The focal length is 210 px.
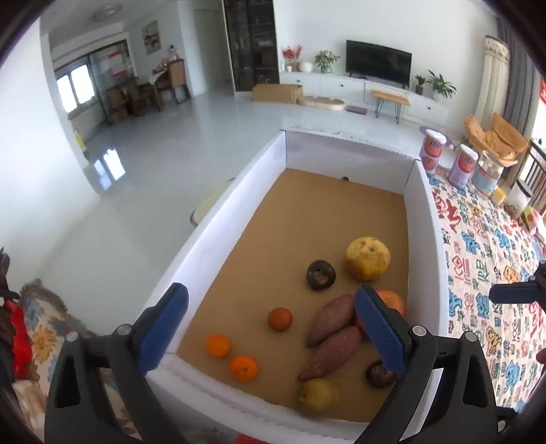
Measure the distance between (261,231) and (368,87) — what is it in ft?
8.809

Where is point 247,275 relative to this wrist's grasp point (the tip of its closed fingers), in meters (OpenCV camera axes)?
(-0.032, 0.036, 0.165)

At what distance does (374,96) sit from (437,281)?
253.3cm

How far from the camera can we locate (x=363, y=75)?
6.524 ft

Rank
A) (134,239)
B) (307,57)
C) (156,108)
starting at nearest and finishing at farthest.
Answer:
1. (134,239)
2. (307,57)
3. (156,108)

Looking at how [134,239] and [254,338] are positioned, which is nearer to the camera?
[254,338]

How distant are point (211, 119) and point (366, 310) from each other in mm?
2638

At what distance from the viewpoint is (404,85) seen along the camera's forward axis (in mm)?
1813

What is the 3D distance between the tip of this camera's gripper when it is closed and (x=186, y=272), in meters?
0.133

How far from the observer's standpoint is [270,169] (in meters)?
0.389

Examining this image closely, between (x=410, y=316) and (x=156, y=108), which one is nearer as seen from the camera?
(x=410, y=316)

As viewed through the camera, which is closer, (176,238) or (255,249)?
(255,249)

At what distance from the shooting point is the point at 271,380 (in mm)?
198

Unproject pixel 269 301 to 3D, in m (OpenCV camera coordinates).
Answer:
(-0.001, 0.100, 0.267)

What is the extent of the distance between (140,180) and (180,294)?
5.948 ft

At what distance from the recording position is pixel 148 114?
3.000m

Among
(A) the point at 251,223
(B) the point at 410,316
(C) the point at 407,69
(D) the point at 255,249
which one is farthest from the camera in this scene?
(C) the point at 407,69

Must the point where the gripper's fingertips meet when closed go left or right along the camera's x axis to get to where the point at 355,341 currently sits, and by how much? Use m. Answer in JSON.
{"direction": "right", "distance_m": 0.095}

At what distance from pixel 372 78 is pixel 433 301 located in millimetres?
2881

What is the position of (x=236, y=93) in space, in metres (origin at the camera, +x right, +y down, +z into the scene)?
(-0.531, -2.083, 2.815)

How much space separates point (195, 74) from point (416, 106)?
3.753 m

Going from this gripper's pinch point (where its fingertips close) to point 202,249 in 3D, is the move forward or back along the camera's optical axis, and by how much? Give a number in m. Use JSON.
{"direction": "forward", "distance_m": 0.116}

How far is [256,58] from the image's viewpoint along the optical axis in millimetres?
2280

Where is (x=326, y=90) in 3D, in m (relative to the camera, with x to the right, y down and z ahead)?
(0.732, -1.762, 2.261)

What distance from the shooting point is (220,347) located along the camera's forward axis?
0.702ft

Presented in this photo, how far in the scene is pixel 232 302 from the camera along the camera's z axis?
0.270m

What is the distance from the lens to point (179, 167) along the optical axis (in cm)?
156.7
